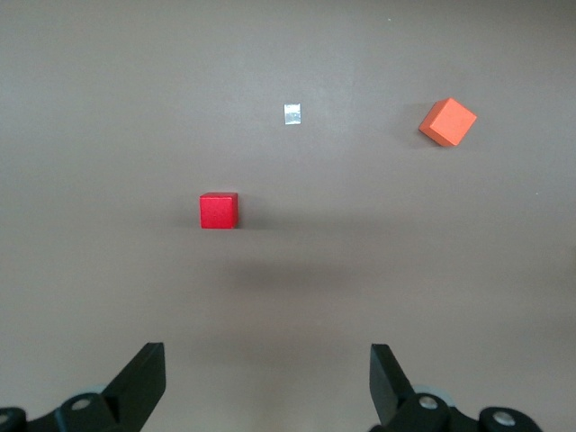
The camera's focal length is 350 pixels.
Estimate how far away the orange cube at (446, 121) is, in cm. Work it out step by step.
True size ≈ 5.9 cm
Edges: (431, 111), (465, 134)
Size in the image = √((465 − 431)² + (134 − 111)²) = 41 px
Distance from the camera = focal length × true size / size in the image = 350 × 5.9 / 41 = 50.4 cm
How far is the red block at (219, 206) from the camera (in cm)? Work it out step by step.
True size ≈ 5.3 cm
Edges: (219, 193), (219, 228)
Size in the image = 228 − 193 = 35 px
Distance from the camera = focal length × true size / size in the image = 350 × 5.3 / 35 = 53.0 cm
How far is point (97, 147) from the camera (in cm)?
54.7
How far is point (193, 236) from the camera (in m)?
0.57
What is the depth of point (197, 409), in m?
0.64
